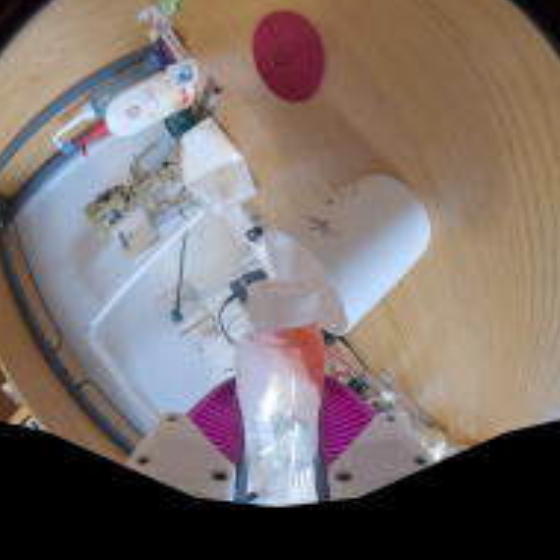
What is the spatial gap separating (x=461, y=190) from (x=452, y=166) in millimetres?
14

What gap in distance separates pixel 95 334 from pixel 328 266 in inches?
19.24

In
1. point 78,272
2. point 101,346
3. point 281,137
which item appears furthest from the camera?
point 78,272

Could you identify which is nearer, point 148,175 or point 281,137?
point 281,137

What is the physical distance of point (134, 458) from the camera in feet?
0.204

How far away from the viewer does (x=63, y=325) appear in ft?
1.397

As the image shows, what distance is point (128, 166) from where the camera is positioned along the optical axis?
0.462 m

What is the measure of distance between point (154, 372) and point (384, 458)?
56.1 cm

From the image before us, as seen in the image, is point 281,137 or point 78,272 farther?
point 78,272

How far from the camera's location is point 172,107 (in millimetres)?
300

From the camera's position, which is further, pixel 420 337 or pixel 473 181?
pixel 420 337

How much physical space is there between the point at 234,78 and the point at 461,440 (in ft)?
1.822

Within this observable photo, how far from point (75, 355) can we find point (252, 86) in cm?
63.0

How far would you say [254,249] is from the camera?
1.395 ft

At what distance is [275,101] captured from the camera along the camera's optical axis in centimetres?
19.4

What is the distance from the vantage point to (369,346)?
0.343 m

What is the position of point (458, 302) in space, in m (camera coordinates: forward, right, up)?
(0.160, 0.135, -0.018)

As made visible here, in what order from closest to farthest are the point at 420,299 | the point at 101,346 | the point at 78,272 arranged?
the point at 420,299
the point at 101,346
the point at 78,272

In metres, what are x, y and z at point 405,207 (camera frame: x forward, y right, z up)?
(0.140, 0.077, 0.044)

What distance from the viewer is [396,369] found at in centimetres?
31.2

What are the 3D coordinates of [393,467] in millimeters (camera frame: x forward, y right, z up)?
(63, 38, -64)

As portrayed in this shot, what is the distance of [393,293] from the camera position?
0.752 feet

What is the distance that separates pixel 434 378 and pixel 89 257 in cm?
64.8
